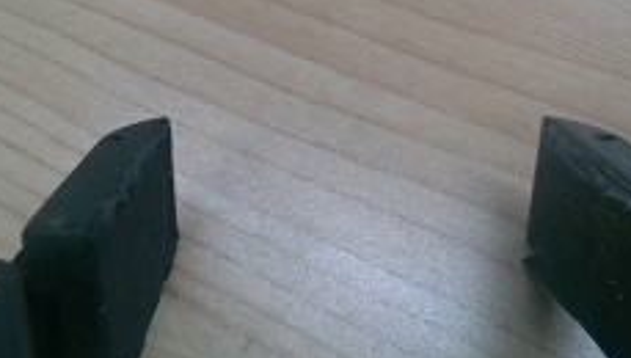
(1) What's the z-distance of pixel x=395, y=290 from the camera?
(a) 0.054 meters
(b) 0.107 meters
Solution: b
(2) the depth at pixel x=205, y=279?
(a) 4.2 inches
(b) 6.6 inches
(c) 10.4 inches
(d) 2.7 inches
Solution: a
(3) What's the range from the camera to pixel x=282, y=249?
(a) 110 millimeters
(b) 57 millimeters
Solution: a
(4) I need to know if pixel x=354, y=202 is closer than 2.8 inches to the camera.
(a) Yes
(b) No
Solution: b
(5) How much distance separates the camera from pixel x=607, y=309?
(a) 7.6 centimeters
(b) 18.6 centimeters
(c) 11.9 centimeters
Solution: a
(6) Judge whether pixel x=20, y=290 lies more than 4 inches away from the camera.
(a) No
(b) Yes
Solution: a
